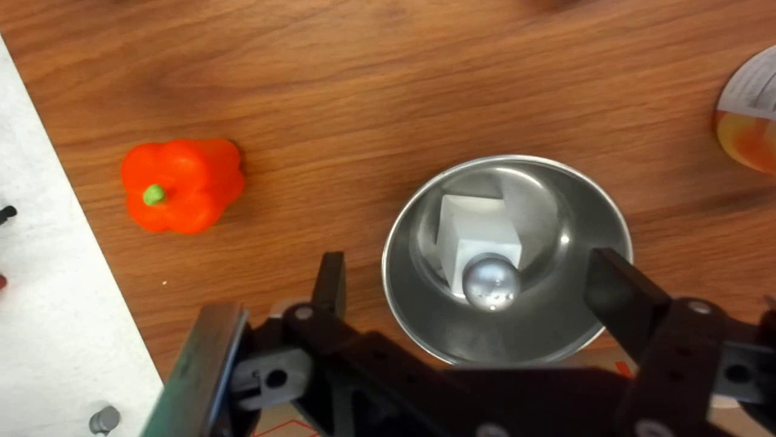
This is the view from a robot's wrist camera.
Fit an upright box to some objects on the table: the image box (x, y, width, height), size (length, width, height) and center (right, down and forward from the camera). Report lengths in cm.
1. orange bell pepper: [121, 139, 123, 95], [4.3, 3.8, 7.2], [-10.2, -2.0, 23.0] cm

